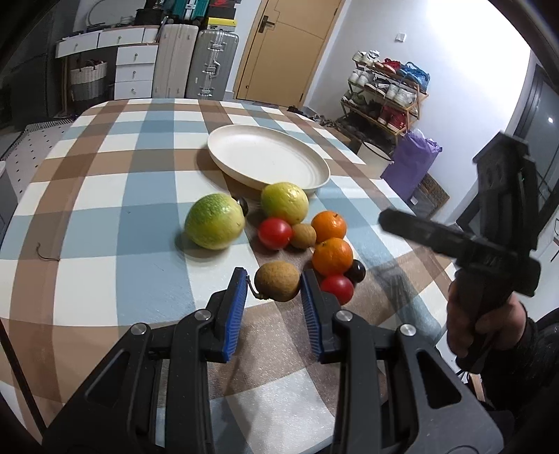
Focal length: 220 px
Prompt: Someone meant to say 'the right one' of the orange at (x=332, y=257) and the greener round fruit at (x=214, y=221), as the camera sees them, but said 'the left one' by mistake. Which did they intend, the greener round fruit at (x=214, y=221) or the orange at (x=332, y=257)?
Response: the orange

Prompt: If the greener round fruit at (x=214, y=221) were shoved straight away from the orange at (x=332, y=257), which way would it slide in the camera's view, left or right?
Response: left

